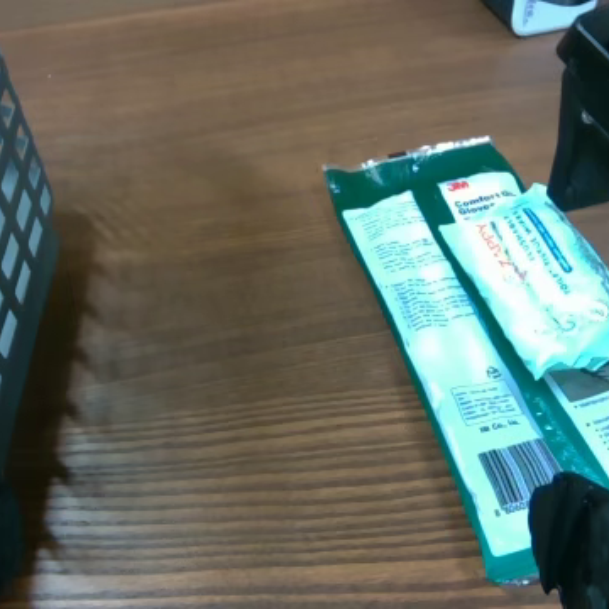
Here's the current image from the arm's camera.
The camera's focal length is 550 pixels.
Looking down the gripper's axis, the fingertips are behind the packet seen at (x=574, y=322) by 18.9cm.
The sideways correction needed to align the end effector with the packet seen at (x=574, y=322) is 15.6cm to the right.
